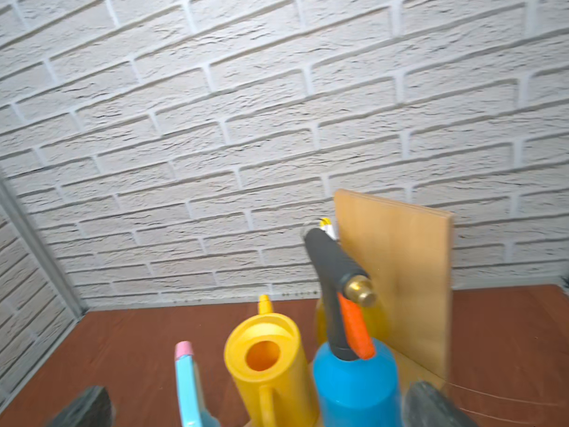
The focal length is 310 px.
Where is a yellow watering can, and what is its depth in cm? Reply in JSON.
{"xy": [264, 358], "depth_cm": 39.0}
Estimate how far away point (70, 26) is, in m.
0.580
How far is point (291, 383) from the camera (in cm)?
35.6
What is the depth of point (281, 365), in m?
0.353
